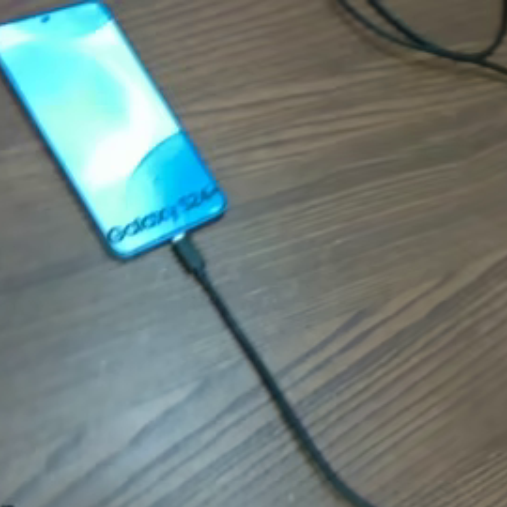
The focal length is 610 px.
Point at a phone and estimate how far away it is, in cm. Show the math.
Location: (117, 139)
Opposite edges: (53, 153), (158, 90)
Apparent size = √((158 - 53)² + (153 - 90)²) = 122 px
Real size ≈ 7.4 cm
Distance = focal length × real size / apparent size = 610 × 7.4 / 122 = 37.0 cm
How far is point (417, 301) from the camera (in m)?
0.40
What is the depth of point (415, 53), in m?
0.46
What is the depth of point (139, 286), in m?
0.35
